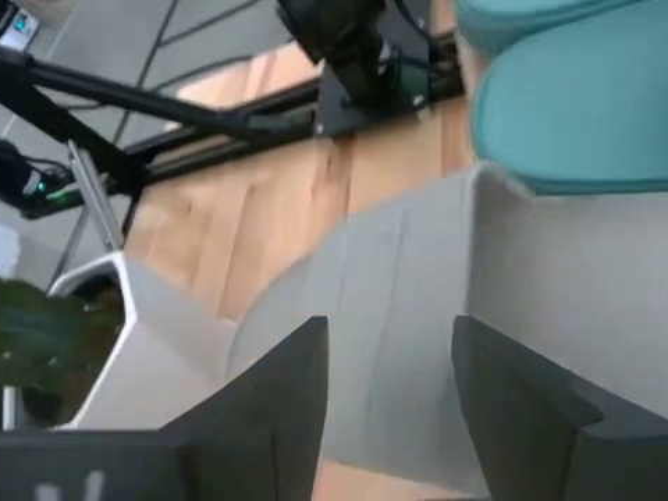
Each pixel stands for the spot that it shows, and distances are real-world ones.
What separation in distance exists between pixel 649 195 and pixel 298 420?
0.473 feet

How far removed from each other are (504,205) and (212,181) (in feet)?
1.566

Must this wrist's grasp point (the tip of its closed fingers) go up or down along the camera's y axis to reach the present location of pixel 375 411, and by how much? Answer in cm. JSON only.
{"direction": "down", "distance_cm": 2.9}

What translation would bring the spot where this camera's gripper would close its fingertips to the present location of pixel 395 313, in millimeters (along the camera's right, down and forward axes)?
(4, 1, 33)

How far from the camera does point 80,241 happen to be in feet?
8.127

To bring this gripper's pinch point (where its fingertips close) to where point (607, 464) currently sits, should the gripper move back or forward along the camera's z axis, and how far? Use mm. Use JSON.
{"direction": "back", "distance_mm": 57}

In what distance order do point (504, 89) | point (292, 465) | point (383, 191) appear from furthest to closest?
1. point (383, 191)
2. point (504, 89)
3. point (292, 465)

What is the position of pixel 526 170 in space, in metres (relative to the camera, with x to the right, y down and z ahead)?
(0.074, -0.031, 0.169)

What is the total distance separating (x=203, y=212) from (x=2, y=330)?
30.2cm

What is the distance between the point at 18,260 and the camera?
2741 millimetres

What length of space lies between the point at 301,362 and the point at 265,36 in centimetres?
274.5

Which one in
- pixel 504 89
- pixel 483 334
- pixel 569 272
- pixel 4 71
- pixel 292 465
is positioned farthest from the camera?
pixel 4 71

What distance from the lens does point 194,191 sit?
1.924 feet

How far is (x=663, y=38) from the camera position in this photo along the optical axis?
0.547ft

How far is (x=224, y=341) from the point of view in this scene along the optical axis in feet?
1.283

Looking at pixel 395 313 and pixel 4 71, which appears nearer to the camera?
pixel 395 313

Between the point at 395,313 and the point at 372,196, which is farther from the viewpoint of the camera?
the point at 372,196

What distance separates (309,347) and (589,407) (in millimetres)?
47

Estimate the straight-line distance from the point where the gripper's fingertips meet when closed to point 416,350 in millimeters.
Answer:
27

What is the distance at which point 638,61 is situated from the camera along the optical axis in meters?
0.167

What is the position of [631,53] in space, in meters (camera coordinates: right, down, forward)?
(0.116, -0.077, 0.170)

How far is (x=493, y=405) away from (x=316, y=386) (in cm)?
3.3

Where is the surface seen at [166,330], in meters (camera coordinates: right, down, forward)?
(-0.118, 0.056, 0.323)

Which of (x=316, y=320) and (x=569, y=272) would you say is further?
(x=569, y=272)

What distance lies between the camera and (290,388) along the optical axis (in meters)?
0.070

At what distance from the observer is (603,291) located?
0.141 m

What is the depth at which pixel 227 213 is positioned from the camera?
533 mm
